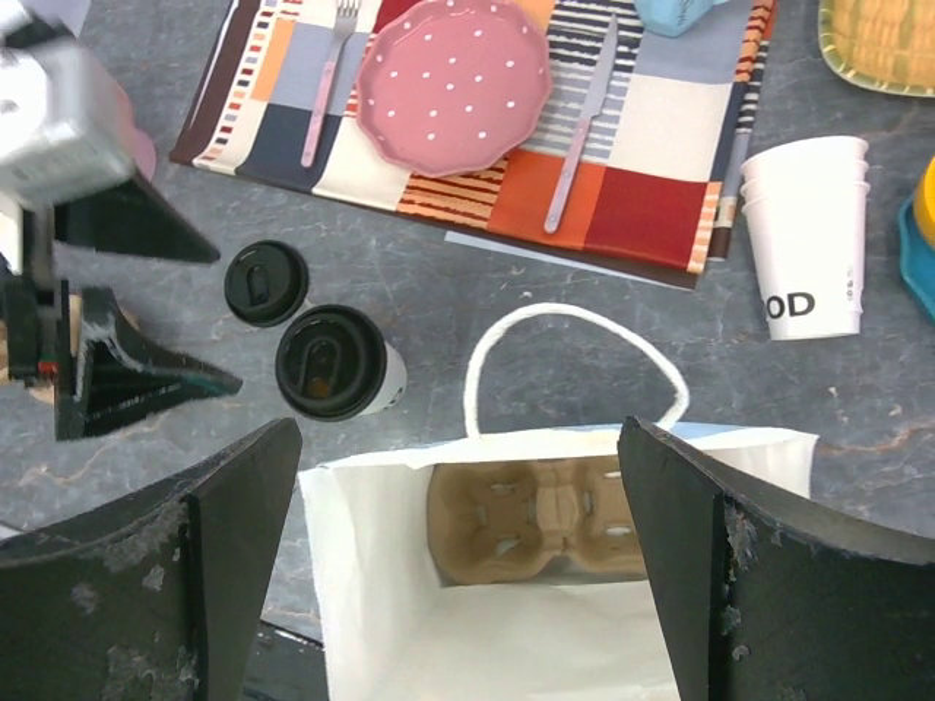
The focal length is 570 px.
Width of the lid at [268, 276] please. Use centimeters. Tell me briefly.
In reality, the lid at [268, 276] is 8.4 cm wide.
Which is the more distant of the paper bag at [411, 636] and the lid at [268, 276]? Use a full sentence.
Seen from the camera, of the paper bag at [411, 636] and the lid at [268, 276] the further one is the lid.
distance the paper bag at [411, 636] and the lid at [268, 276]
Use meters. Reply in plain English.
Straight-line distance, the paper bag at [411, 636] to the lid at [268, 276]: 0.360 m.
